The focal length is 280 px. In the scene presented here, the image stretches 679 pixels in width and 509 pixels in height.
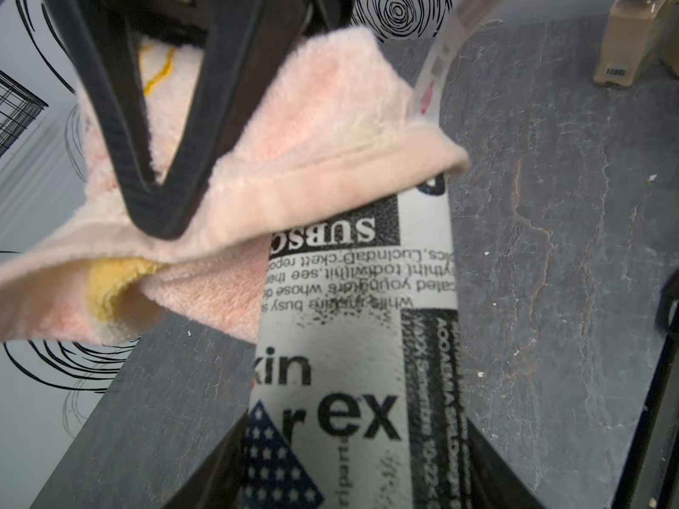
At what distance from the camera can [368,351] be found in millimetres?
74

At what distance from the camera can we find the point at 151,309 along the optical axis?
11.6 cm

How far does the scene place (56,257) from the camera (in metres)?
0.091

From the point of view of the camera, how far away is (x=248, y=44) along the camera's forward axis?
69 millimetres

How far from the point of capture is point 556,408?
0.241m

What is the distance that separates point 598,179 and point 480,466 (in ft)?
1.187

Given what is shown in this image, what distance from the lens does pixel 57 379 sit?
571 mm

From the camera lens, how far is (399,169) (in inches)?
3.31

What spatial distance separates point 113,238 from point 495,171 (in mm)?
396

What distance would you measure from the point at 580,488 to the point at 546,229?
22.2cm

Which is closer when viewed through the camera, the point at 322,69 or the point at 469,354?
the point at 322,69

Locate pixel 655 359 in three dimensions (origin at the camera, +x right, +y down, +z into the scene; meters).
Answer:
(0.263, 0.082, 0.222)

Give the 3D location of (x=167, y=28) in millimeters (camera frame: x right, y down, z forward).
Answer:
(-51, -63, 88)

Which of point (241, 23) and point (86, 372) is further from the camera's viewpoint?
point (86, 372)

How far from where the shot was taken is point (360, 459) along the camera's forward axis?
68 millimetres

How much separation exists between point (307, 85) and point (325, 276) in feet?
0.168

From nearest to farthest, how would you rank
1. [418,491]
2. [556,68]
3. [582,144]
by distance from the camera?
[418,491]
[582,144]
[556,68]

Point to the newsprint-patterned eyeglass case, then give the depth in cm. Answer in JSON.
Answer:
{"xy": [359, 352], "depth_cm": 7.4}
